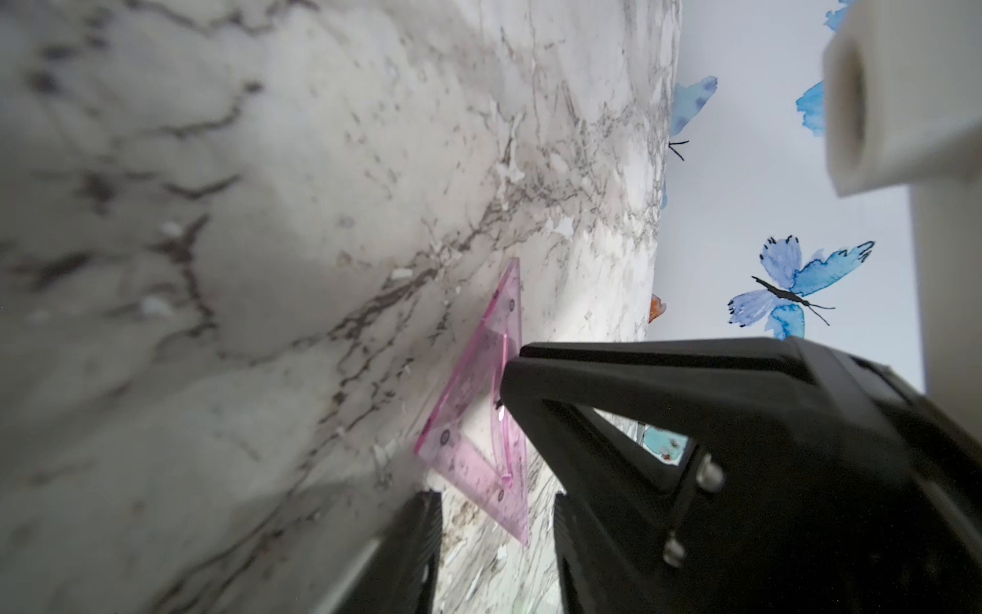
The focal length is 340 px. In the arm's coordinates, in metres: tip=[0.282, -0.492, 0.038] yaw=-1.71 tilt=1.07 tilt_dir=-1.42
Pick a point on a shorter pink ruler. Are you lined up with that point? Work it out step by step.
Shorter pink ruler: at (492, 484)
Going straight down, the gripper lands at: (437, 482)
Gap right in the image ≈ 0.031 m
Gap up in the image ≈ -0.021 m
Image right, in the arm's axes = (cos(yaw), sin(yaw)) = (cos(-1.71), sin(-1.71)) = (-0.139, -0.990)
Image up, in the arm's axes = (-sin(yaw), cos(yaw)) = (0.990, -0.139)
Move = gap right * image right + gap up * image up = 0.031 * (-0.139, -0.990) + (-0.021) * (0.990, -0.139) = (-0.025, -0.028) m
Target = tip + move = (0.282, -0.492) + (-0.025, -0.028) = (0.257, -0.520) m
Distance to move = sqrt((-0.025)^2 + (-0.028)^2) = 0.038 m
Lined up (within 0.02 m)? 0.038 >= 0.02, so no
